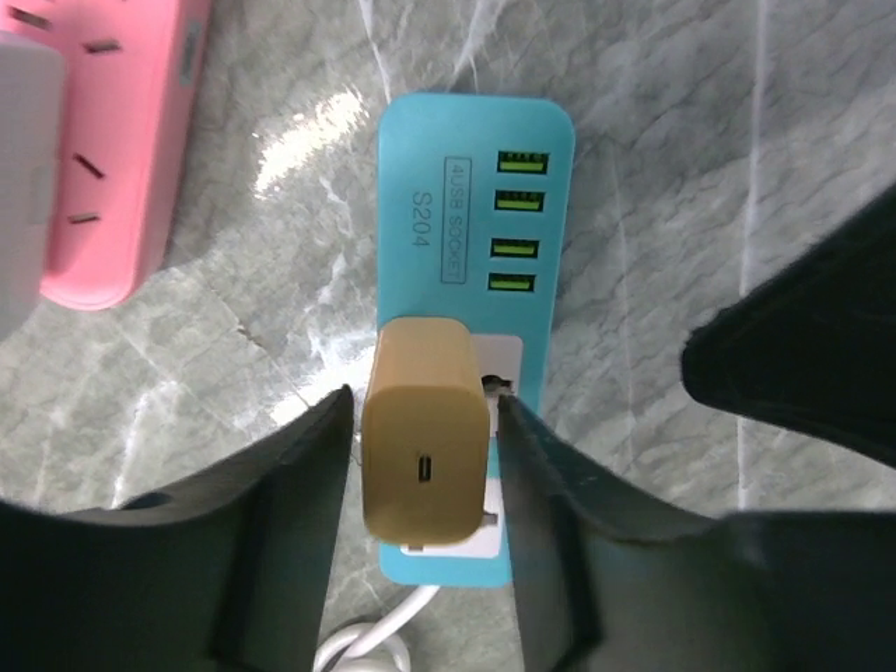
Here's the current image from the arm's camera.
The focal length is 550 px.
Input: Which is in closer range of the fingertips, the tan plug or the white adapter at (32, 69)? Reply in plain English.
Output: The jaws are nearer to one of the tan plug and the white adapter, namely the tan plug.
Input: Tell me the sideways offset of the pink power strip at (132, 52) relative to the end effector. Measure in m. No need to be exact. Reply in plain English.
Output: Relative to the jaws, the side-to-side position of the pink power strip at (132, 52) is 0.07 meters to the left.
Input: What's the z-distance of the teal power strip at (473, 167) from the camera (m)? No need to be exact. Reply in plain English.
Output: Seen from the camera, the teal power strip at (473, 167) lies at a depth of 0.14 meters.
Input: How far should I advance the hand so its fingertips are level with the pink power strip at (132, 52) (m)? No need to be exact. Reply in plain English.
Output: The axial distance from the jaws to the pink power strip at (132, 52) is 0.05 meters.
Input: Follow the gripper's pointing line: does it get within 0.032 meters of the teal power strip at (473, 167)?
Output: Nope
